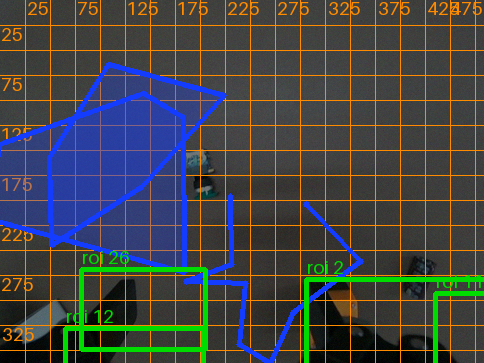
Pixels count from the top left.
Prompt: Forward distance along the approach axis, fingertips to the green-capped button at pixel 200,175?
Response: about 0.303 m

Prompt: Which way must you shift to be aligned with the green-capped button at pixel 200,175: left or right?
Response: left

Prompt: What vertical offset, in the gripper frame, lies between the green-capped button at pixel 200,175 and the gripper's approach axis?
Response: up 0.037 m

